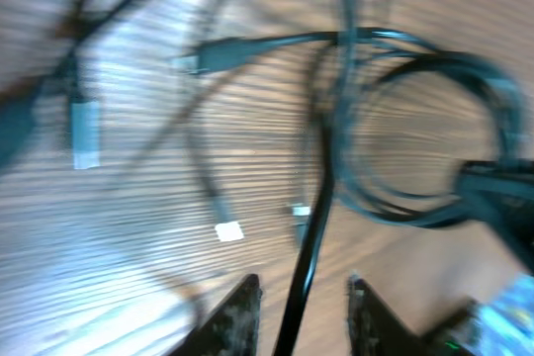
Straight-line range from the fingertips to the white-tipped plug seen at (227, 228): 10.4 cm.
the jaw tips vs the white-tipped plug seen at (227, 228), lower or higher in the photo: Lower.
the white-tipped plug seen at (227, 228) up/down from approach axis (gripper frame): Down 3.7 cm.
